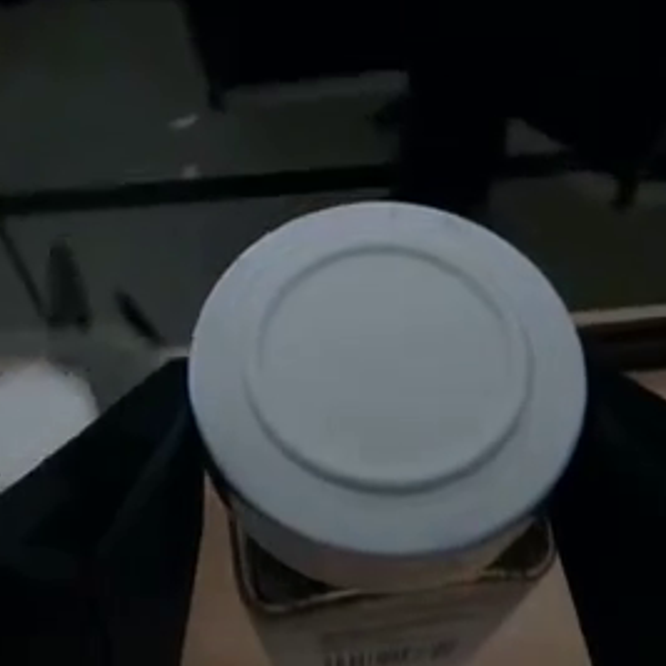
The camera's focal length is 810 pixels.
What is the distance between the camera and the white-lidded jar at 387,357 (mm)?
Roughly 90 millimeters.
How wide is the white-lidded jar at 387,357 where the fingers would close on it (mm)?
Roughly 43 millimeters.
